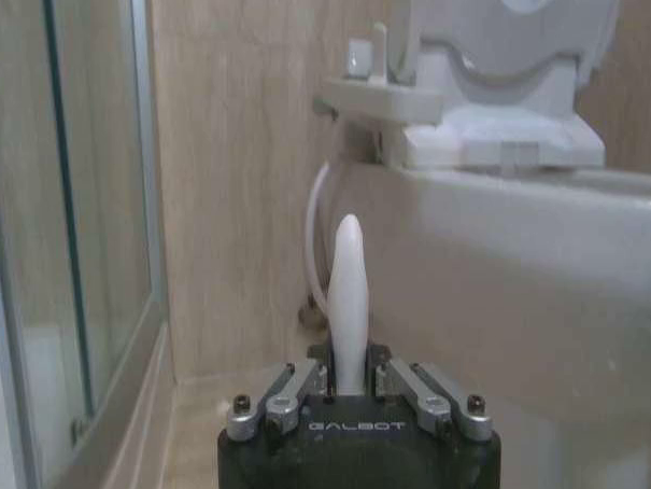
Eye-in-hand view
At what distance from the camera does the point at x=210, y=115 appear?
764 mm
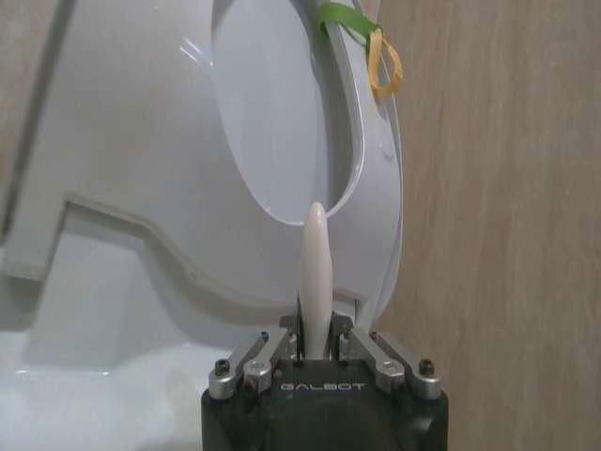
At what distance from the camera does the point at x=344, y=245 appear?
354 mm
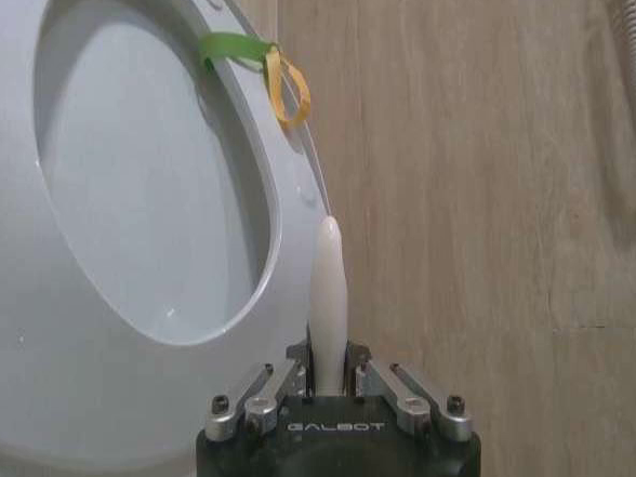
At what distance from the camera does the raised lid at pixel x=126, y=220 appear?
307 mm
